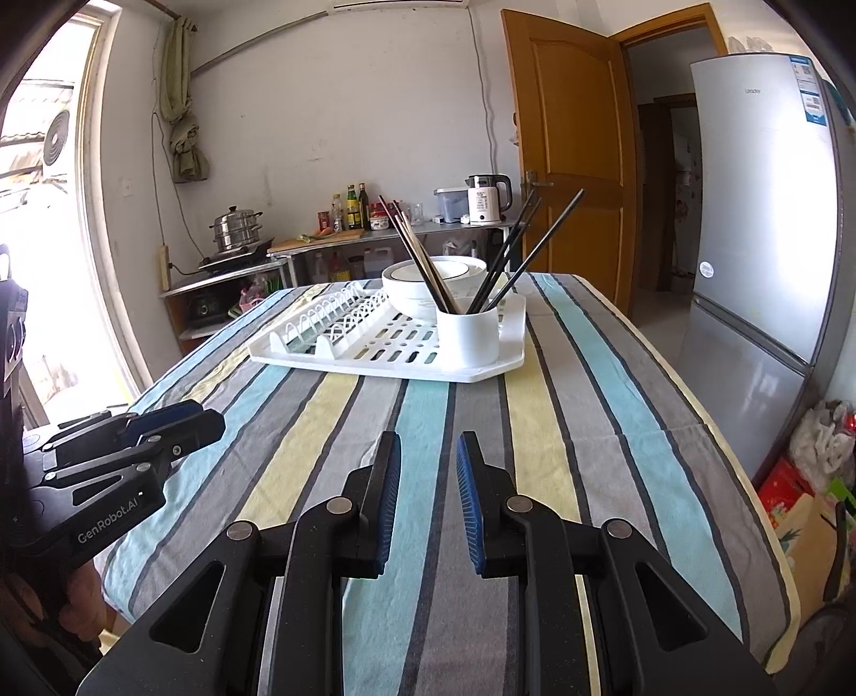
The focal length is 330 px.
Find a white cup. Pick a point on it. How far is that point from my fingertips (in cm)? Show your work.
Where the fingertips would meet: at (428, 450), depth ~ 12.9 cm
White cup: at (468, 337), depth ~ 33.6 cm
Ahead = object depth - fingertip depth = 33.6 - 12.9 = 20.7 cm
Right of the fingertips ~ 4.3 cm
Down from the fingertips ~ -6.0 cm
Total distance = sqrt(ahead**2 + right**2 + down**2) = sqrt(20.7**2 + 4.3**2 + (-6.0)**2) = 22.0 cm
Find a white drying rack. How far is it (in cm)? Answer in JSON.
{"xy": [352, 332], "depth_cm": 44.2}
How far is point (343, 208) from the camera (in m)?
1.655
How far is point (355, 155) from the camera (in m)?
1.552
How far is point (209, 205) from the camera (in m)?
1.516
